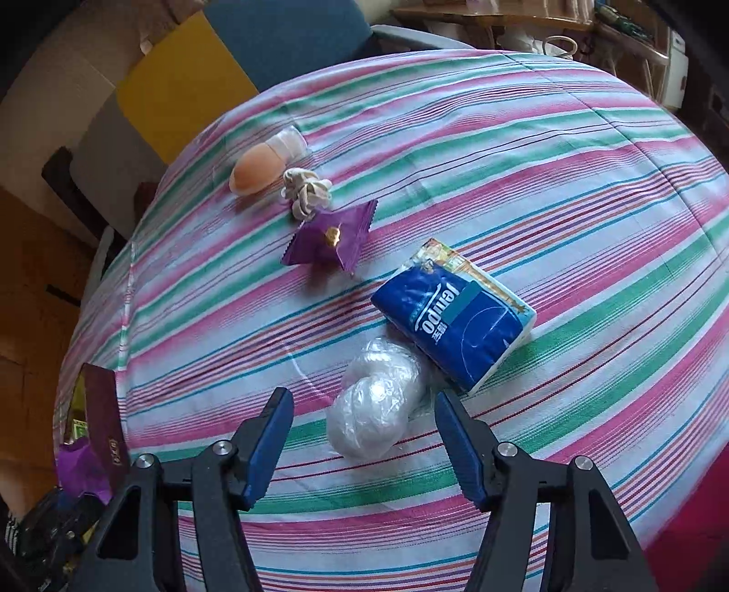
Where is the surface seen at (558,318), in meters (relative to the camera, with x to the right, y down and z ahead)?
(0.112, 0.000, 0.132)

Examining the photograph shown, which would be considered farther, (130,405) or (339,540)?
(130,405)

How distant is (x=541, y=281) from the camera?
0.469ft

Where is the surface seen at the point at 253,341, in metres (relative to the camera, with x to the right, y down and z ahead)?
(-0.083, 0.018, 0.202)

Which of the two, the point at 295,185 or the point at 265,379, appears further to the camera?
the point at 295,185

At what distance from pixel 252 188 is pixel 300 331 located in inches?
6.63

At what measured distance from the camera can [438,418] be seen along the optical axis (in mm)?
108

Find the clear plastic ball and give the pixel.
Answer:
[376,403]

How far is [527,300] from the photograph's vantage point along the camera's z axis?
0.14 meters

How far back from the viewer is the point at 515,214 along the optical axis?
163mm

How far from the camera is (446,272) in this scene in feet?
0.45

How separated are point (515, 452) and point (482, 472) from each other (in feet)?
0.04

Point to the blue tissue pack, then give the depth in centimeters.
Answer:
[456, 314], 12.8 centimeters

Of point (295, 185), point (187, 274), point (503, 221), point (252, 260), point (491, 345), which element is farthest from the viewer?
point (187, 274)

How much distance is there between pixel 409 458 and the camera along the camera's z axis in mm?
136

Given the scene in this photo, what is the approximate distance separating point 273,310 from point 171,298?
6.37 inches

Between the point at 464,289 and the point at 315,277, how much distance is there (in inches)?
4.39

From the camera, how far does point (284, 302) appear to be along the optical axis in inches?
8.02

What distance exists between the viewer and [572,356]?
0.12 m
